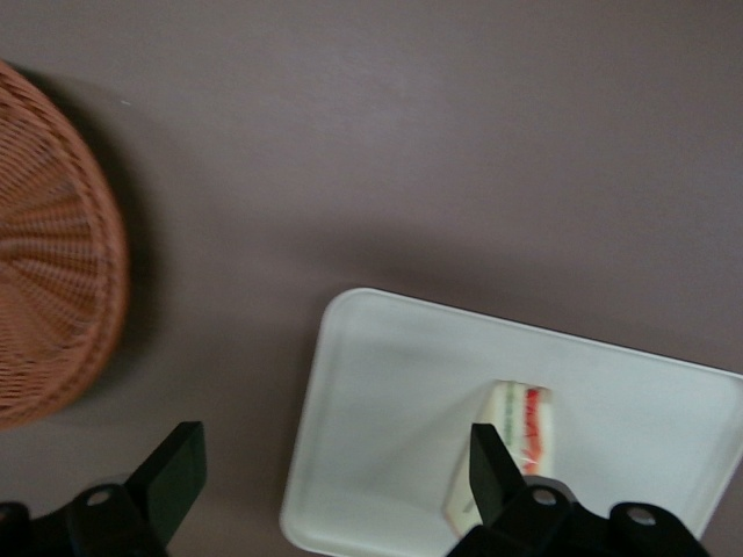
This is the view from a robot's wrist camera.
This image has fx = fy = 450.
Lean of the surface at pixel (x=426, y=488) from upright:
90 degrees
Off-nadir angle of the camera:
14 degrees
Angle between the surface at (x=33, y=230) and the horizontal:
3 degrees
